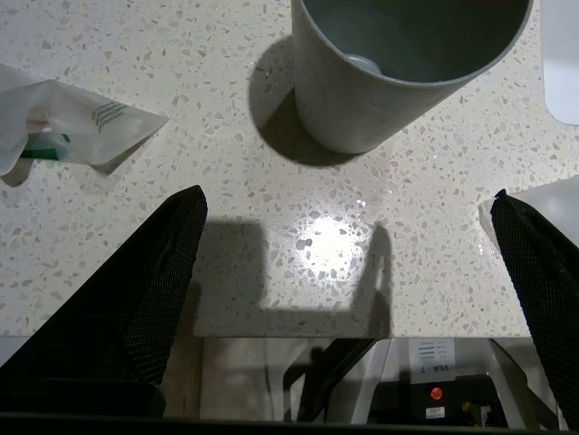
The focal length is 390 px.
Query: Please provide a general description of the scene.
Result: A grey cup stands on a pale, speckled countertop, with a crumpled white and green wrapper lying to the left. Two black gripper fingers reach in from the sides, and a bright reflection shines on the surface between them. Below the edge of the counter, part of a device with a red button and a printed label is visible.
Query: Which is closer to the camera if you compare the surface at (53, 327) and the grey cup at (403, 67)? Answer in JSON.
Result: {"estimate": "surface at (53, 327)"}
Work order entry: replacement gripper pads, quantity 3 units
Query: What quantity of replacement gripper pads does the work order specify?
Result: The work order specifies 3 units.
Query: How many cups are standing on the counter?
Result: One cup
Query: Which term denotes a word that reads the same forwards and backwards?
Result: A palindrome
